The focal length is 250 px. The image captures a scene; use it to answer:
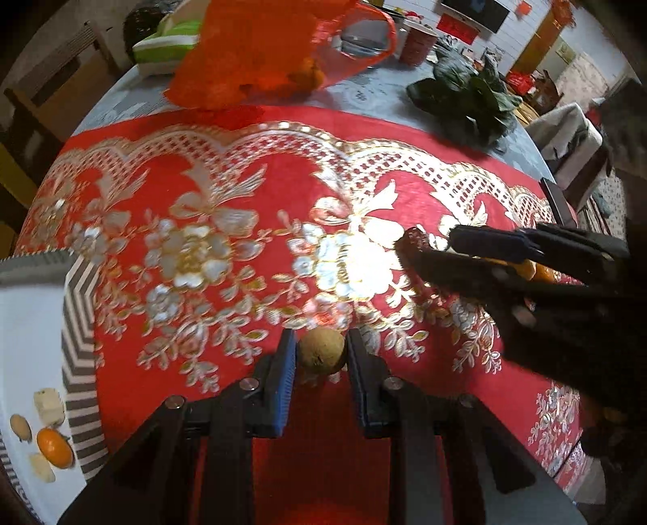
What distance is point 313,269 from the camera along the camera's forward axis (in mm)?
160

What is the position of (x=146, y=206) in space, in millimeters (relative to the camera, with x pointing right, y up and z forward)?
(-137, 51, 155)

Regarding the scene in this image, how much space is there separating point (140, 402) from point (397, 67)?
54.9 cm

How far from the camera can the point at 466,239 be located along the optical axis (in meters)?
0.136

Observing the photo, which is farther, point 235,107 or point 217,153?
point 235,107

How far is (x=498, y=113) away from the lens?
0.192m

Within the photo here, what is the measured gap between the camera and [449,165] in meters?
0.221

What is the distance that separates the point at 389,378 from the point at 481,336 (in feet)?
0.441

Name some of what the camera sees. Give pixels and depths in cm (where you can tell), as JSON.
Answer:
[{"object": "red cup", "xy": [419, 45]}, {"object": "striped box", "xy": [77, 323]}, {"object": "red bag", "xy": [259, 53]}, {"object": "red cloth", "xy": [243, 194], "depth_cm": 17.0}]

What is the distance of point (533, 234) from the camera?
10.9 centimetres

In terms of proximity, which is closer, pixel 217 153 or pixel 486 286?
pixel 486 286

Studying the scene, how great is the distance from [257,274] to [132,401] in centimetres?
12.6

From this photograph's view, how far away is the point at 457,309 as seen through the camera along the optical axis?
167 millimetres

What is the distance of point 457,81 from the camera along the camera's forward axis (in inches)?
8.12

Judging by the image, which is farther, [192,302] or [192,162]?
[192,162]

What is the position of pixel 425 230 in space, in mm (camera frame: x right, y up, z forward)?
(84, 33, 185)

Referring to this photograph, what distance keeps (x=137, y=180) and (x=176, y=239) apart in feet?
0.267

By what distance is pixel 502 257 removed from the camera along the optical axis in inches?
4.77
